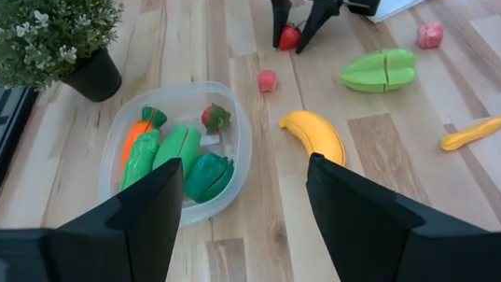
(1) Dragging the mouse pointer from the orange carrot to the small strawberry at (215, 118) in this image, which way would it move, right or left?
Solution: right
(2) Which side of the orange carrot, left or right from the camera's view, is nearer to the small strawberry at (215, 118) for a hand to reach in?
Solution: right
